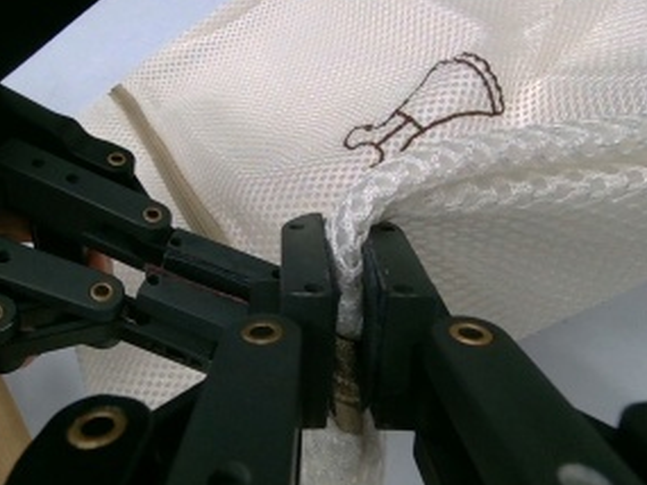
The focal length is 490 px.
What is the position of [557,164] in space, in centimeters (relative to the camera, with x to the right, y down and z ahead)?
(5.3, -1.8, 11.4)

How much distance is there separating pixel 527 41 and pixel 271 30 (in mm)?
166

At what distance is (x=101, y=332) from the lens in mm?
123

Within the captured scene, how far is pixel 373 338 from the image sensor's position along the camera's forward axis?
0.275 feet

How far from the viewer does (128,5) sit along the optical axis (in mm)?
405

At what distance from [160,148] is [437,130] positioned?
0.574ft

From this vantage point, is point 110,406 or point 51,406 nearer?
point 110,406

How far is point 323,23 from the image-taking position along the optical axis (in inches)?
12.32

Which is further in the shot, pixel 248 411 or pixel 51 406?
pixel 51 406

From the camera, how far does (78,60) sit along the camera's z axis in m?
0.387

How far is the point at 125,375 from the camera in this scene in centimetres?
23.3

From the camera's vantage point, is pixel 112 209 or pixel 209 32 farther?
pixel 209 32

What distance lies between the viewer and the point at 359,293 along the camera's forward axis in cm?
9.7

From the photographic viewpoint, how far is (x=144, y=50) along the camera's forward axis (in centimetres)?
36.8

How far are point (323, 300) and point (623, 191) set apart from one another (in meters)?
0.075

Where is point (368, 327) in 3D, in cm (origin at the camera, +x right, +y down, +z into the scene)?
(0.8, 1.5, 8.9)

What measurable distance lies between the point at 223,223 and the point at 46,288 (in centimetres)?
14.5
